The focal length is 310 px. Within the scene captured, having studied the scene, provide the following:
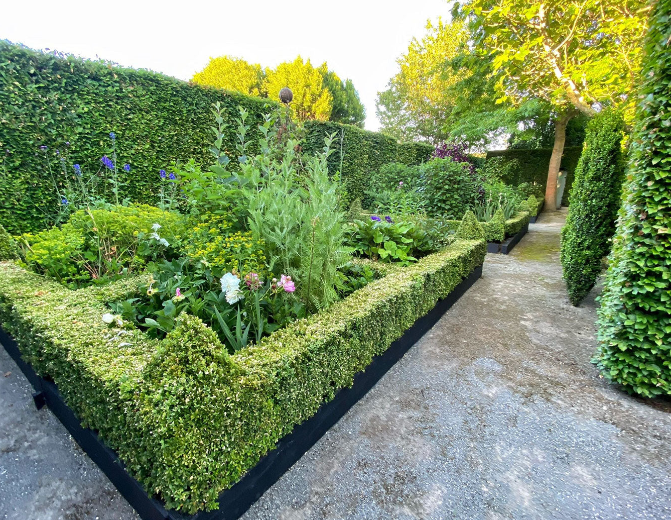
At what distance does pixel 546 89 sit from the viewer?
553 centimetres

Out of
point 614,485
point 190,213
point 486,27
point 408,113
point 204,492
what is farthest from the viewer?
point 408,113

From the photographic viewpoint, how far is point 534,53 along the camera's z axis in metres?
5.18

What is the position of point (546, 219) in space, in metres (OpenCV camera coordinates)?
(6.98, -1.32, 10.43)

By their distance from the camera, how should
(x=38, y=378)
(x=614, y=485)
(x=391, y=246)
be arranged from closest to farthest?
1. (x=614, y=485)
2. (x=38, y=378)
3. (x=391, y=246)

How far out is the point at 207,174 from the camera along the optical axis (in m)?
2.59

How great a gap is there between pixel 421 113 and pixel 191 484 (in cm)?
2209

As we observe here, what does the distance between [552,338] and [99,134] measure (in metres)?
5.87

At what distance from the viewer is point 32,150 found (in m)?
3.67

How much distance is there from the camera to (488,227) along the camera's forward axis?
6394mm

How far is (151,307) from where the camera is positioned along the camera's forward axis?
2.18 m

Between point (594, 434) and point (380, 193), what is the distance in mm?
7053

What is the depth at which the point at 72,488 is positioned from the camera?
1.49m

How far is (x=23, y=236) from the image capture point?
10.7 ft

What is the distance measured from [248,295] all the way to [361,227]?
2069mm

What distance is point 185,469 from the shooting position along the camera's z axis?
1105 millimetres

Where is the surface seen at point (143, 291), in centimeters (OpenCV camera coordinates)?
(-138, 22, 224)

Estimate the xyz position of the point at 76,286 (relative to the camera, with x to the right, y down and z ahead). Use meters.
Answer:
(-2.16, 0.22, 2.60)

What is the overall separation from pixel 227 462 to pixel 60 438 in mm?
1304

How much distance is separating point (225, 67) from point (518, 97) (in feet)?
54.1

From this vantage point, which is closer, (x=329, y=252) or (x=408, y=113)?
(x=329, y=252)

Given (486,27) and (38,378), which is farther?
(486,27)

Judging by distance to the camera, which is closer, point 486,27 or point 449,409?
point 449,409
